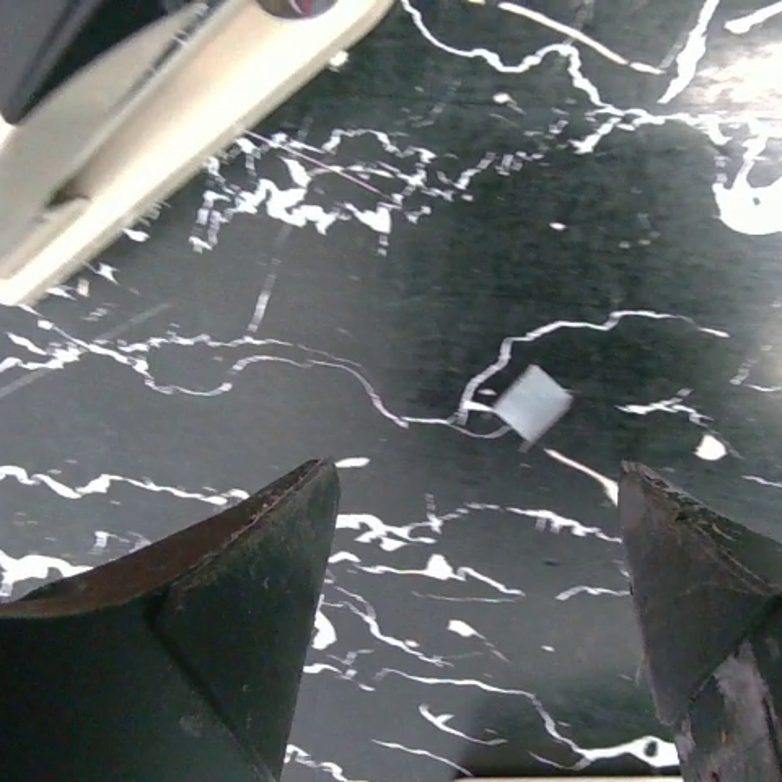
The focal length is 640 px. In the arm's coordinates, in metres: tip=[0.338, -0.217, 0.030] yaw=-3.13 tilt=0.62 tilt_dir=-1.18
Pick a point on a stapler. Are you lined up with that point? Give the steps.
Stapler: pixel (98, 101)
Spot straight below the gripper: (494, 450)
Gap right in the image ≈ -0.071 m
Gap up in the image ≈ 0.081 m
Image right, in the arm's axes = (cos(yaw), sin(yaw)) = (cos(-3.13), sin(-3.13)) = (-1.000, -0.012)
Image up, in the arm's axes = (-sin(yaw), cos(yaw)) = (0.012, -1.000)
Move = gap right × image right + gap up × image up = -0.071 × (-1.000, -0.012) + 0.081 × (0.012, -1.000) = (0.072, -0.080) m
Goal = tip + move = (0.338, -0.217) + (0.072, -0.080) = (0.410, -0.297) m
Distance to move = √(0.072² + (-0.080)²) = 0.108 m
Lined up (within 0.02 m)? 0.108 ≥ 0.02, so no
